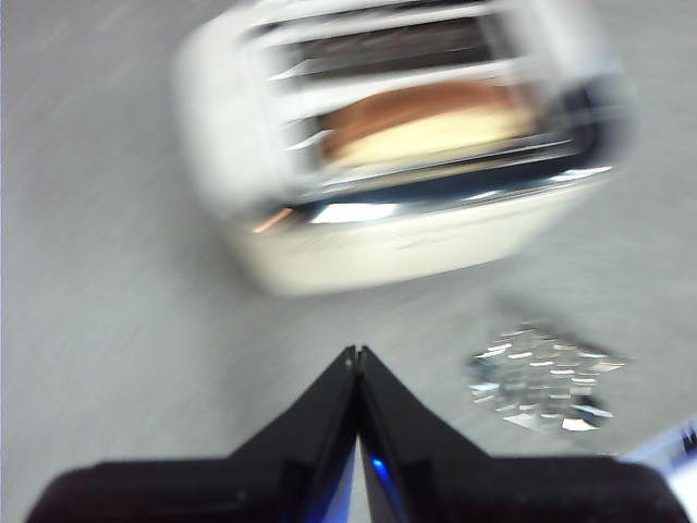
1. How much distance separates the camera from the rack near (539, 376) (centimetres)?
42.4
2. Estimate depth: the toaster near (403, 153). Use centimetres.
26.9
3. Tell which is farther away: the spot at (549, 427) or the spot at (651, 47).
spot at (651, 47)
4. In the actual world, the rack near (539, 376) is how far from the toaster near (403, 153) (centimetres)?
25.6
